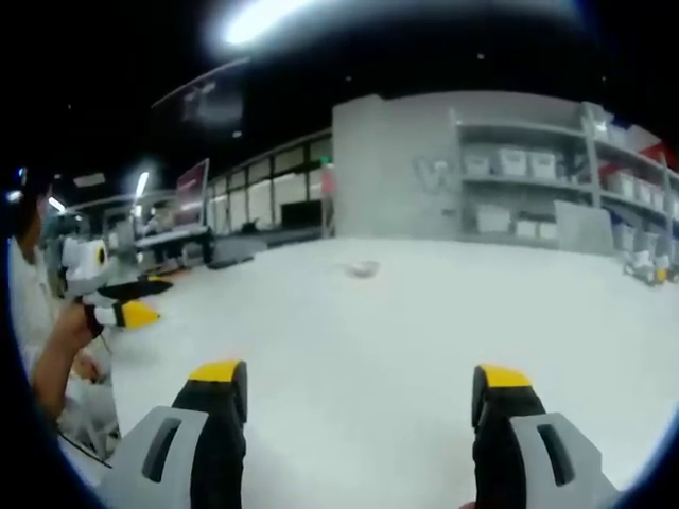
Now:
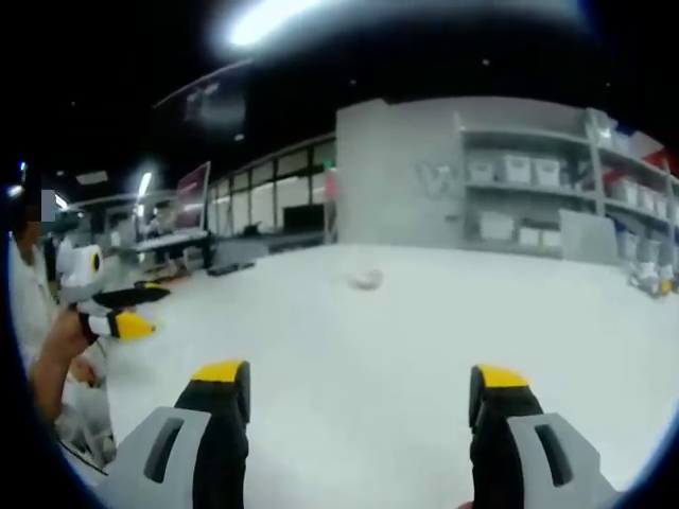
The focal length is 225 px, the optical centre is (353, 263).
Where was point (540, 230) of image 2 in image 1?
[537, 223]
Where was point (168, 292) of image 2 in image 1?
[170, 284]
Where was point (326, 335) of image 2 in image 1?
[324, 318]
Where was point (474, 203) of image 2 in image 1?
[471, 196]
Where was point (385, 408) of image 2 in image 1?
[380, 381]
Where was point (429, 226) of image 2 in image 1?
[426, 220]
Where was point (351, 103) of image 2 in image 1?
[347, 99]
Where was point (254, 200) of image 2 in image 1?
[251, 198]
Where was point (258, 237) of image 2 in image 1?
[256, 233]
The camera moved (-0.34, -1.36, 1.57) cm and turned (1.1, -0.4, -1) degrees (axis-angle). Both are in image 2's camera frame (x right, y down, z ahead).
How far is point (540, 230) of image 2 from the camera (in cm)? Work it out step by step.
Same point in image 1: (537, 223)
Lens distortion: too large to triangulate
Depth by eye ≈ 193.0 cm
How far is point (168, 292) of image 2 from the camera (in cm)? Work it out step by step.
Same point in image 1: (170, 284)
Lens distortion: too large to triangulate
Depth by eye ≈ 41.3 cm
